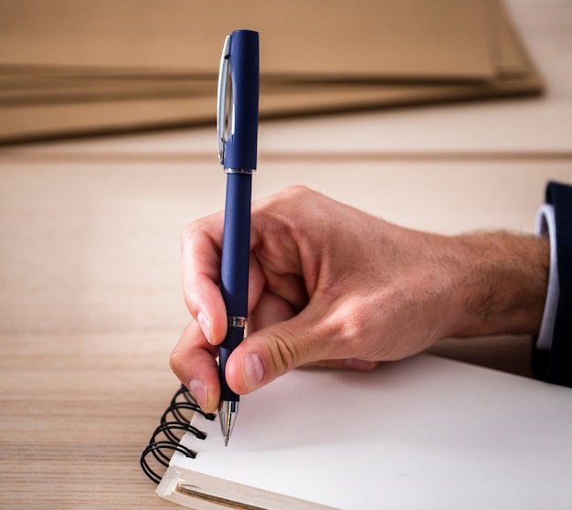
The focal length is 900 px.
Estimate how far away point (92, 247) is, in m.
0.461
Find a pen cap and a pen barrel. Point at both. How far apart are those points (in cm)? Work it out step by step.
Pen cap: at (243, 100), depth ≈ 31.9 cm
Pen barrel: at (235, 266), depth ≈ 32.6 cm
Offset across the image ≈ 5.9 cm
Depth offset = 32.6 - 31.9 = 0.7 cm
Straight-line distance = √(offset across the image² + depth offset²) = √(5.9² + 0.7²) = 5.9 cm
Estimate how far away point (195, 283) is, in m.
0.335
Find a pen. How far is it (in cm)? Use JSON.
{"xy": [238, 195], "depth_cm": 32.5}
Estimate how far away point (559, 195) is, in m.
0.401
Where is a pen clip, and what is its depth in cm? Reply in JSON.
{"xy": [223, 100], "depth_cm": 33.1}
